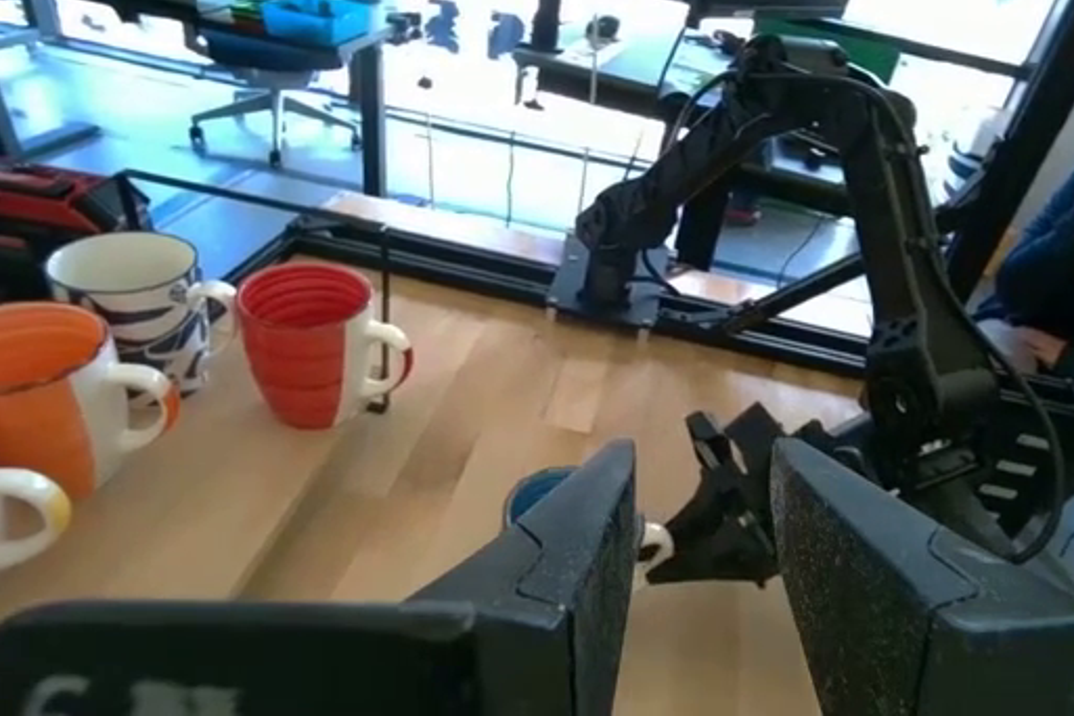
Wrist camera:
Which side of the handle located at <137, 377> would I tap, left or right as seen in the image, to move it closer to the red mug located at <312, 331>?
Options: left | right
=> left
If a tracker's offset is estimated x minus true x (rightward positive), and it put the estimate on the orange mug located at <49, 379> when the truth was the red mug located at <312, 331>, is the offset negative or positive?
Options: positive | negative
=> negative
